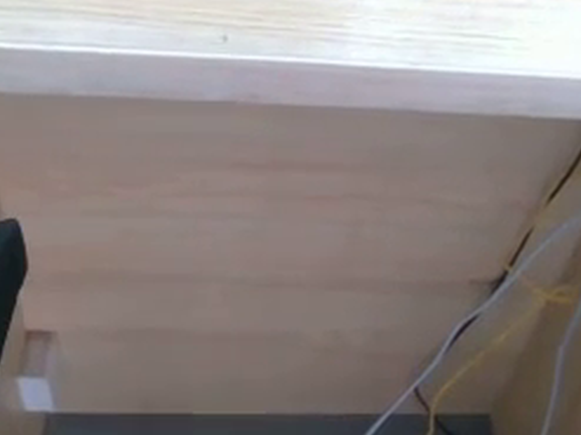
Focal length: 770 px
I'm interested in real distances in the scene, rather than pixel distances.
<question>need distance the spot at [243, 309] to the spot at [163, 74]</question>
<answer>My estimate is 86.2 cm.</answer>
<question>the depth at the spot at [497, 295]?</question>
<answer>109.1 cm.</answer>
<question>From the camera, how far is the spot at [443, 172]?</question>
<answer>I'd estimate 95.1 cm.</answer>
